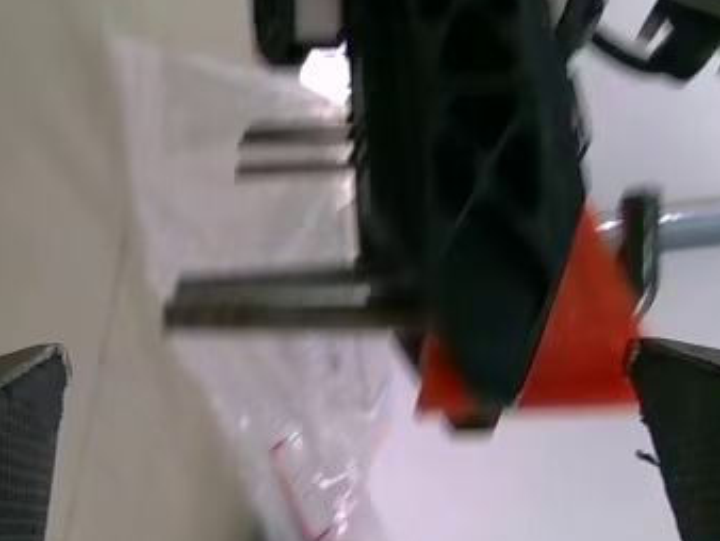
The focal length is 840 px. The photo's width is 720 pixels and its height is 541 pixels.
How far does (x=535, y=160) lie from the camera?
10.1cm

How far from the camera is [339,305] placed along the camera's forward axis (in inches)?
4.25

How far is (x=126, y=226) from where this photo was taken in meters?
0.378

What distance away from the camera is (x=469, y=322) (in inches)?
3.95

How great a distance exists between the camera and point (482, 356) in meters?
0.101

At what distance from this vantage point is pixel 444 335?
0.326 feet

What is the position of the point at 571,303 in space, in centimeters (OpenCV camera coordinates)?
(2.5, 0.4, 10.7)

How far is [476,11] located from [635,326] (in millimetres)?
43

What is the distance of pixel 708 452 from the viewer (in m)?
0.091

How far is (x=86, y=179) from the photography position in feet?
1.157

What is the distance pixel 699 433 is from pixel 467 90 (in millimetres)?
45

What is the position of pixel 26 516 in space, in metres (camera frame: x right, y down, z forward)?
(-0.034, 0.025, 0.082)

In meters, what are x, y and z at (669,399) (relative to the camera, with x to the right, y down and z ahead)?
(0.033, 0.014, 0.097)

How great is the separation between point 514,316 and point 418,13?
0.038 meters

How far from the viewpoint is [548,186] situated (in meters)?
0.100
